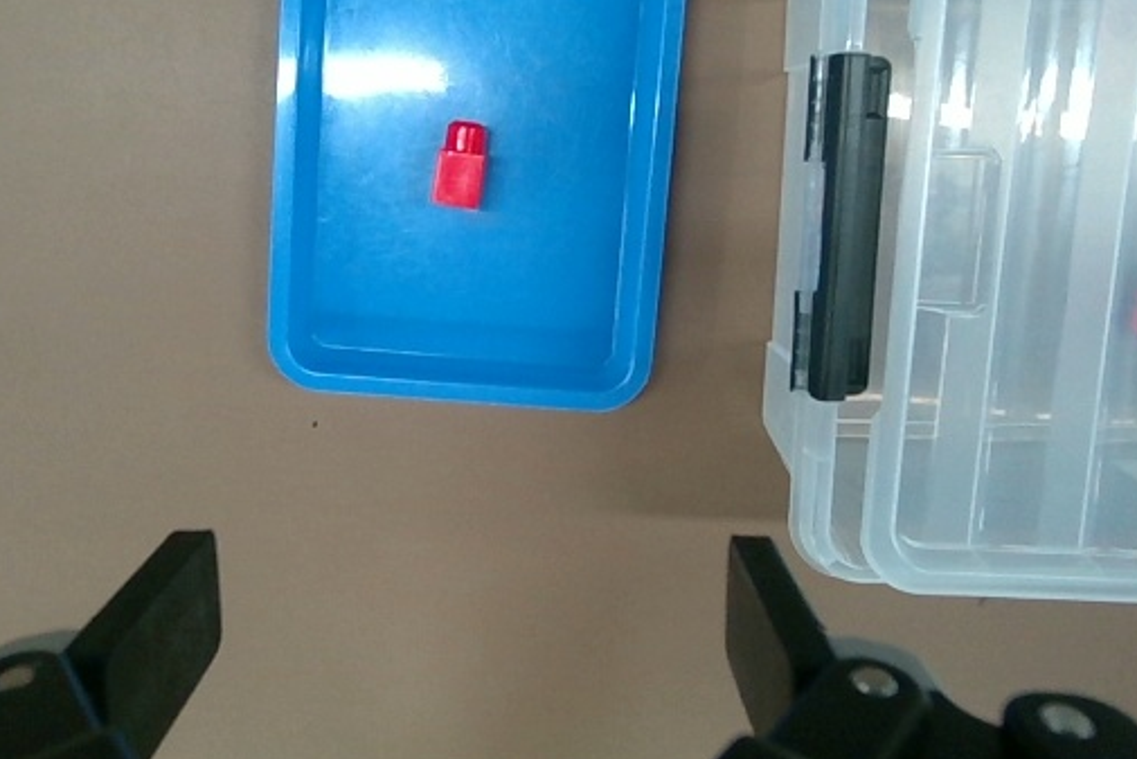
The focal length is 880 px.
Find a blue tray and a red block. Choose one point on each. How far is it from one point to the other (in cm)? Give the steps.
Blue tray: pixel (307, 158), depth ≈ 59.8 cm
Red block: pixel (464, 165), depth ≈ 57.8 cm
Difference across the image ≈ 11.0 cm
Depth difference = 59.8 − 57.8 = 2.0 cm
Straight-line distance = √(difference across the image² + depth difference²) = √(11.0² + 2.0²) = 11.2 cm
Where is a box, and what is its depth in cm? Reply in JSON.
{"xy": [1027, 552], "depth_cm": 50.5}
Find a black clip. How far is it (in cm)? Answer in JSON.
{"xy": [840, 226], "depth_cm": 44.3}
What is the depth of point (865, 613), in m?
0.659
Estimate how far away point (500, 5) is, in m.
0.596
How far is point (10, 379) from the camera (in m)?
0.627
